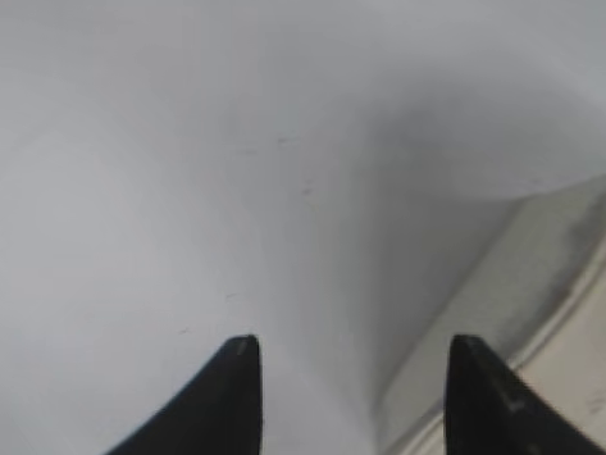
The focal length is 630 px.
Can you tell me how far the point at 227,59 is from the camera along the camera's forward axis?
0.355 m

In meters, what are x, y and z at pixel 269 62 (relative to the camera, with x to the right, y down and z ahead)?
(-0.018, -0.092, 0.351)

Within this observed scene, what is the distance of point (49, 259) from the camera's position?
0.369 meters

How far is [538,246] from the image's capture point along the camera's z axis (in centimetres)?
32.3

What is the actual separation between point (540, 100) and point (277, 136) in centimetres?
14.3

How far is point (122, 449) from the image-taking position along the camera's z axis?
0.271 feet

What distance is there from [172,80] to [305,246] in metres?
0.121

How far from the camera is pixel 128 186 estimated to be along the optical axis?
0.362m

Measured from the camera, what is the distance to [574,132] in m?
0.325

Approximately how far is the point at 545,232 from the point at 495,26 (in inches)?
4.50

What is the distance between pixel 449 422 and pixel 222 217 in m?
0.252

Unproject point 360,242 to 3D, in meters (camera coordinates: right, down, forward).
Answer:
(0.032, 0.008, 0.341)

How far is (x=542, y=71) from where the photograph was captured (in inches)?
12.94

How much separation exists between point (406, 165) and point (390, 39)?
70mm

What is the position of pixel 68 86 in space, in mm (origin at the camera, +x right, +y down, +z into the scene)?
(-133, -81, 369)

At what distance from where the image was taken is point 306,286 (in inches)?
13.58

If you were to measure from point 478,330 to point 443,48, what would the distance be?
0.501ft

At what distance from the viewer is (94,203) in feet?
1.199
